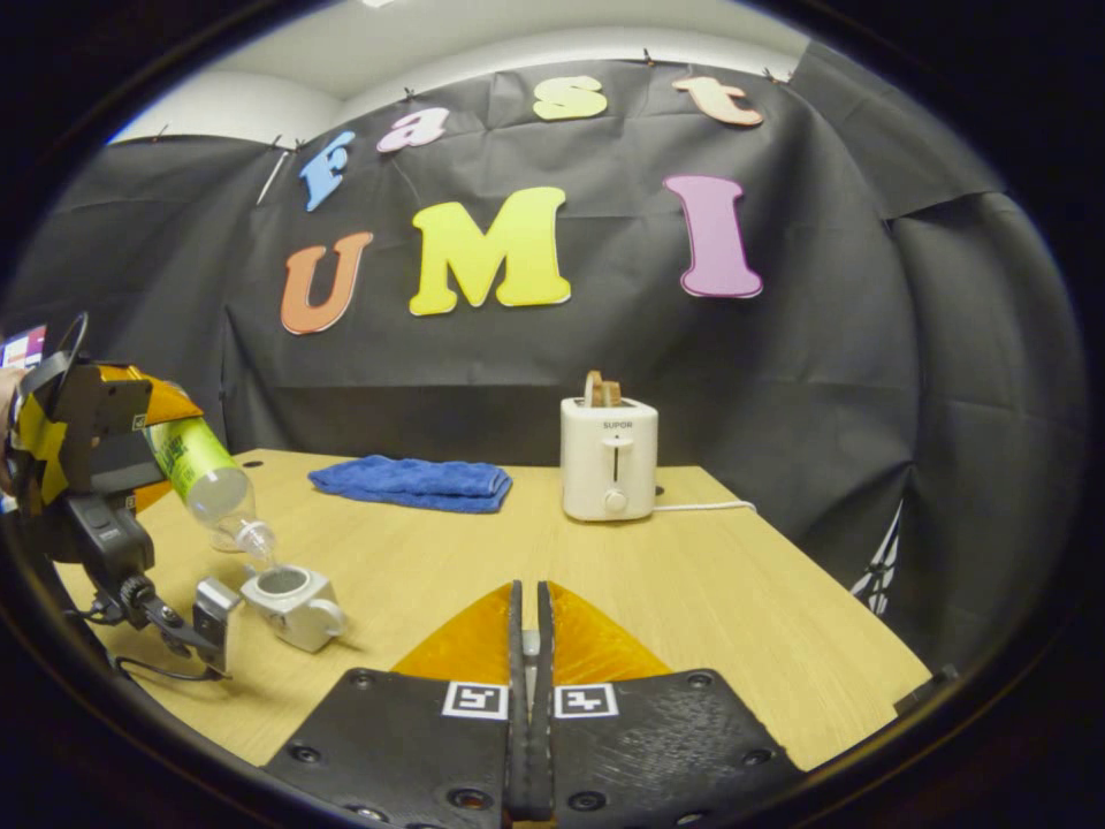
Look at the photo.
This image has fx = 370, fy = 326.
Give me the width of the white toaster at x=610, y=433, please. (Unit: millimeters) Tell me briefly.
For the white toaster at x=610, y=433, the width is 123 millimeters.
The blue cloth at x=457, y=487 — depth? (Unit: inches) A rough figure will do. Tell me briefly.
The depth of the blue cloth at x=457, y=487 is 21 inches.
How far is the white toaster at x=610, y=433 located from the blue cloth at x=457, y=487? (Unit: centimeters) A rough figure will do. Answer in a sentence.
distance from the white toaster at x=610, y=433 to the blue cloth at x=457, y=487 is roughly 26 centimeters
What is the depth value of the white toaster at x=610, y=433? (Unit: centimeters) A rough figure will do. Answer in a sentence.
Along the camera's viewing axis, the white toaster at x=610, y=433 is 44 centimeters out.
